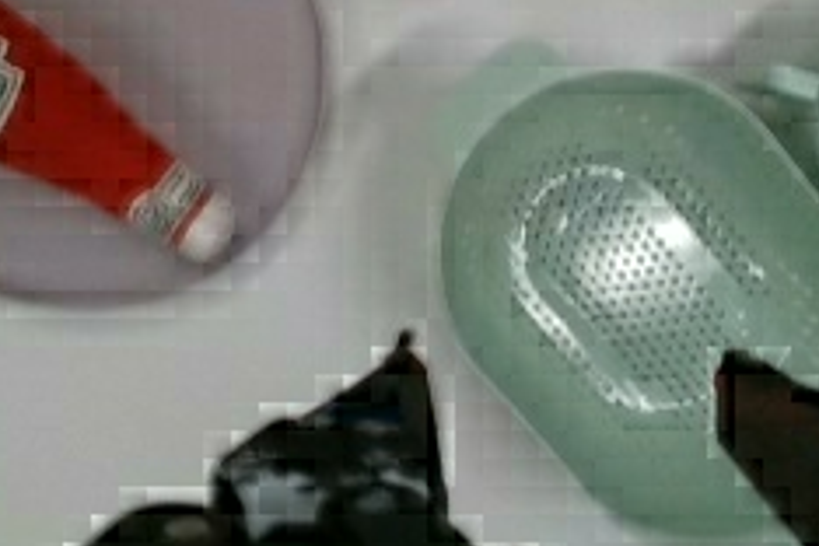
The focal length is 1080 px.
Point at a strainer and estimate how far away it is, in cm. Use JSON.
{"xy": [666, 295], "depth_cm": 54.0}
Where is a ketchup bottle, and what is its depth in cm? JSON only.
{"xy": [19, 103], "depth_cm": 50.5}
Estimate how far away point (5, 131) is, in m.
0.506
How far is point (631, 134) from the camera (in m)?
0.529
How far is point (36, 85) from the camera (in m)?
0.507
